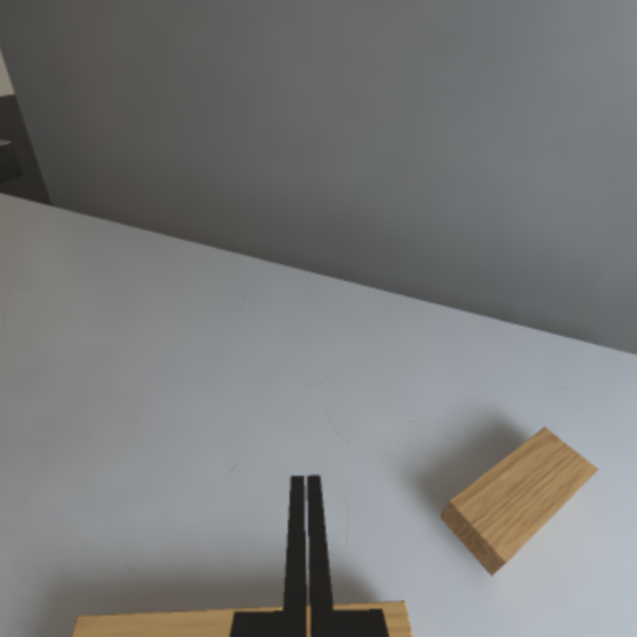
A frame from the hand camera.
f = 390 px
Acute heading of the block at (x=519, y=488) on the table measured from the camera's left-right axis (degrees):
35
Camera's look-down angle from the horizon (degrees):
39
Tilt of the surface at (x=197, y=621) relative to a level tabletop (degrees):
0
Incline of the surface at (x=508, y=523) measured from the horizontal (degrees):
0
